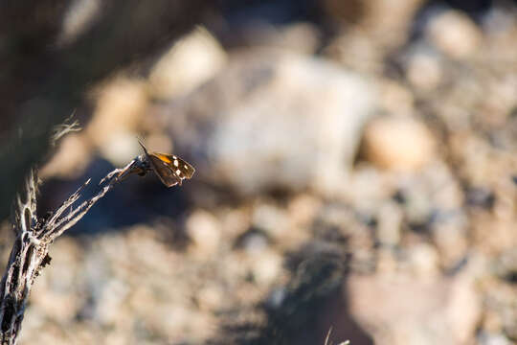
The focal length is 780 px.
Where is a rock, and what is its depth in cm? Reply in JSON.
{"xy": [275, 123], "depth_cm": 65.1}
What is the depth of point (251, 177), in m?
0.652
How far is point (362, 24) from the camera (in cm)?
93.0
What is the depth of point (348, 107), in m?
0.676
